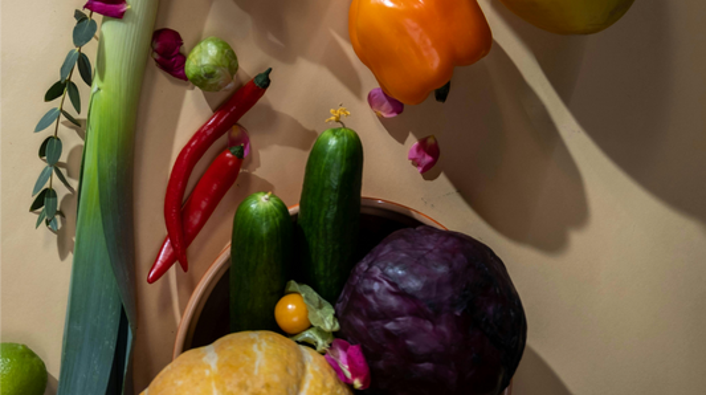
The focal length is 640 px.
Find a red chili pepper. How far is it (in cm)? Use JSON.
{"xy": [199, 151], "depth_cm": 47.2}
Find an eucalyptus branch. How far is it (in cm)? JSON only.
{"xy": [56, 115], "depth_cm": 46.3}
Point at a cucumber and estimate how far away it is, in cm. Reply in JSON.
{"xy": [330, 211], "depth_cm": 42.5}
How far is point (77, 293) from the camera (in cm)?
46.7
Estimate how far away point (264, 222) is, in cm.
42.0
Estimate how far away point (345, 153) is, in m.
0.421
